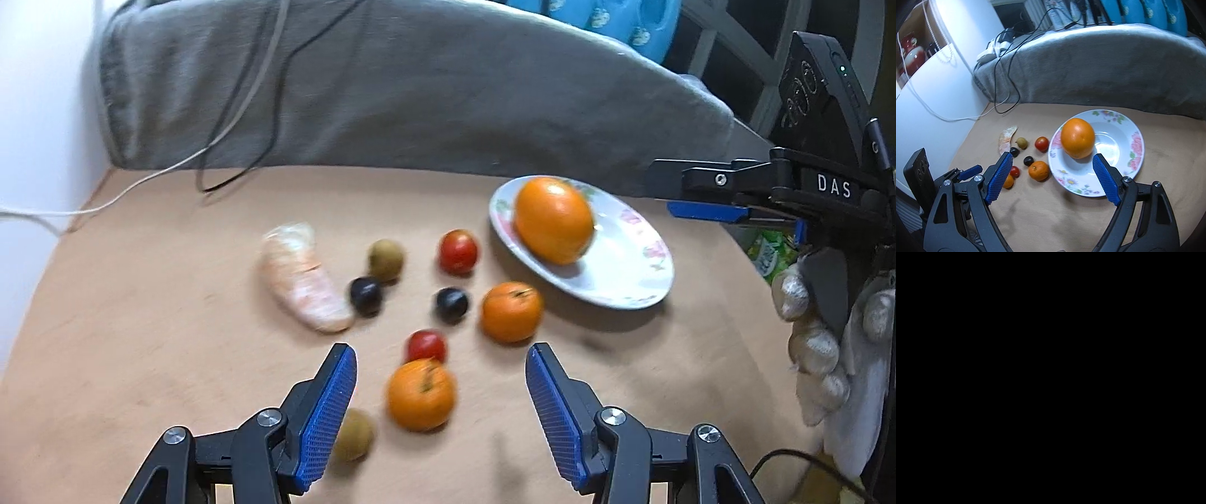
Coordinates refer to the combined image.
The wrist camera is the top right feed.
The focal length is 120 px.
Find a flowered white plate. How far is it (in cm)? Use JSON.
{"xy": [1124, 135], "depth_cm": 19.8}
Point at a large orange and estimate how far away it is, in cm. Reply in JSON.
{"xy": [1077, 138], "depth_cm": 18.8}
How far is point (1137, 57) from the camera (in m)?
0.149
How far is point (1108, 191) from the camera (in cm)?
7.0
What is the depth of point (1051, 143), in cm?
23.7
